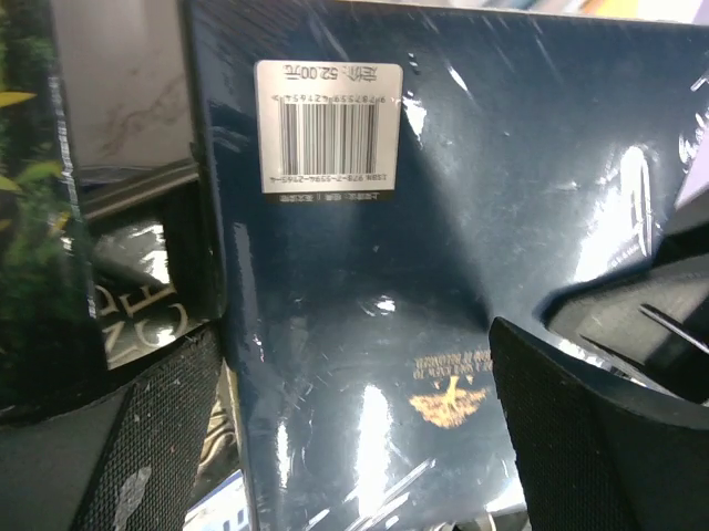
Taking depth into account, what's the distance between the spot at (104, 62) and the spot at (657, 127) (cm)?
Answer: about 17.1 centimeters
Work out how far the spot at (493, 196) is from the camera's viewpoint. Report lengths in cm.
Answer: about 12.9 centimeters
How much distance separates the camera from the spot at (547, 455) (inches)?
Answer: about 3.8 inches
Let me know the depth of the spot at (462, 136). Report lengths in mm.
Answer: about 117 millimeters
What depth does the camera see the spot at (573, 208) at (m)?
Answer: about 0.139 meters
